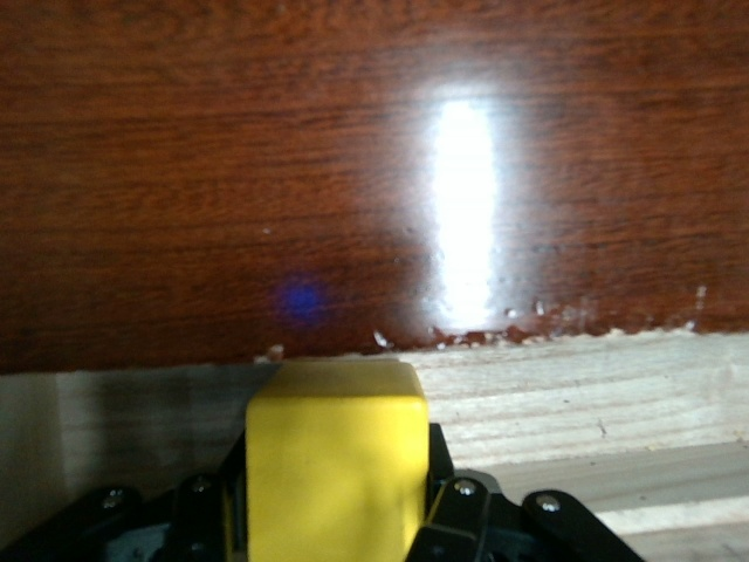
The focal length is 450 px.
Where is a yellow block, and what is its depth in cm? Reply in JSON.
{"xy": [339, 430], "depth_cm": 12.0}
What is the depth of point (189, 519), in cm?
10.2
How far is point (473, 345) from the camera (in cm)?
9.2
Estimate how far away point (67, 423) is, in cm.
16.6
